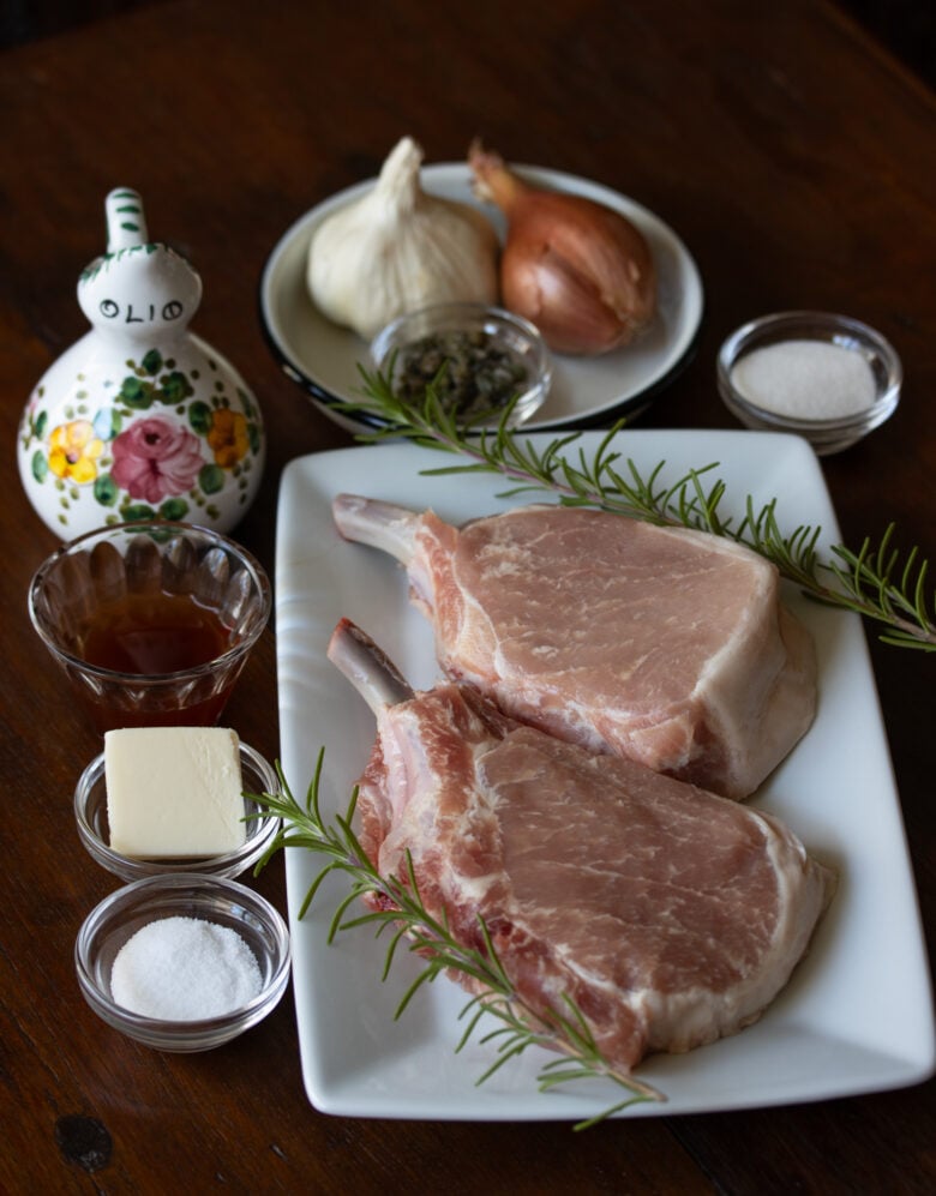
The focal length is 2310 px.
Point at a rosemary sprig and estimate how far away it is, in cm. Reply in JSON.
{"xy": [443, 953], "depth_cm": 64.7}
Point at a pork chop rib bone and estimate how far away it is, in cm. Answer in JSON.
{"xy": [610, 631], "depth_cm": 72.7}
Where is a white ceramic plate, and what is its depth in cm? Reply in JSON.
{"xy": [570, 379], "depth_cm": 89.8}
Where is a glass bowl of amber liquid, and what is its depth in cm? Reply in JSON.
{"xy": [151, 621], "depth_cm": 77.3}
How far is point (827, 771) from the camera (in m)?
0.712
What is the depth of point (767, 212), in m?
0.970
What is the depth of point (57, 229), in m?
0.944
